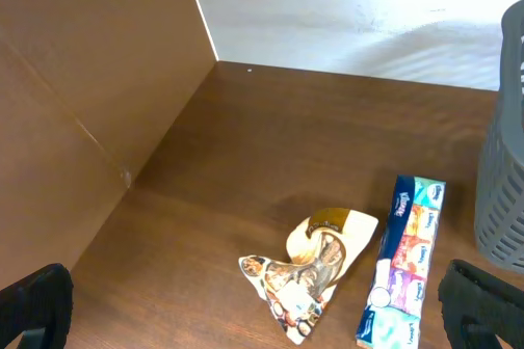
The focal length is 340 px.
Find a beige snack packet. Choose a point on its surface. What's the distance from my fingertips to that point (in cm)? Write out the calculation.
Where the fingertips would meet: at (268, 282), depth ≈ 9.5 cm
Beige snack packet: at (328, 240), depth ≈ 52.1 cm
Forward = object depth − fingertip depth = 52.1 − 9.5 = 42.6 cm
Right of the fingertips ≈ 8.7 cm
Down from the fingertips ≈ 8.6 cm
Straight-line distance = √(forward² + right² + down²) = √(42.6² + 8.7² + 8.6²) = 44.3 cm
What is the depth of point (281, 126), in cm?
74.1
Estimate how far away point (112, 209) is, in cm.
68.7
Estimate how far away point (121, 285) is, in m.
0.587
